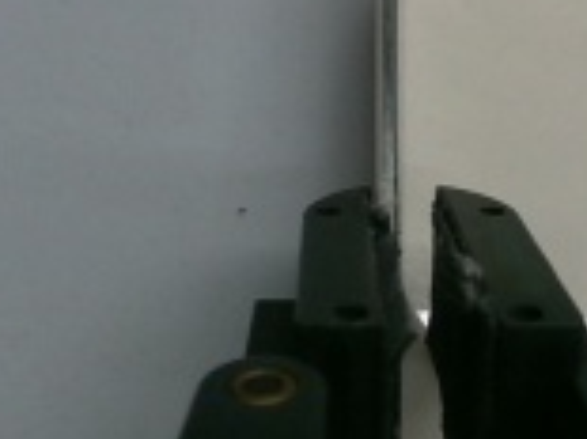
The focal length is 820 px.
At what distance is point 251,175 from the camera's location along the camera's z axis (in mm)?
128

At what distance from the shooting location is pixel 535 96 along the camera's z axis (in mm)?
148

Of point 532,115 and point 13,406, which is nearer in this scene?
point 13,406

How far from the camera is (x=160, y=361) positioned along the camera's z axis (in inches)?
4.59

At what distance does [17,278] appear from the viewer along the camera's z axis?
11.5 centimetres

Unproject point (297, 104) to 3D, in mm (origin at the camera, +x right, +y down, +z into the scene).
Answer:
(1, -19, 134)

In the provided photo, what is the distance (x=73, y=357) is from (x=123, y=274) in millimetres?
13

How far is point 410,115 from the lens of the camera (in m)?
0.136

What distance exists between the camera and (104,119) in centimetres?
12.5

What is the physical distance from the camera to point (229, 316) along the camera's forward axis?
0.397 ft

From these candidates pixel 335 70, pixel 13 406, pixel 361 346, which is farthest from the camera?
pixel 335 70

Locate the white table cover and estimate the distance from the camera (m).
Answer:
(107, 32), 0.130 m

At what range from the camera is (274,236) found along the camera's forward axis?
0.413 feet

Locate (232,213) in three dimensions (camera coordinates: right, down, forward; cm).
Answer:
(-0.9, -0.1, 12.5)

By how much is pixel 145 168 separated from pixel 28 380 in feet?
0.112

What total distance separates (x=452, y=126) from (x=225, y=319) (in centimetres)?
5.1

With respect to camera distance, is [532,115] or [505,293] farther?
[532,115]
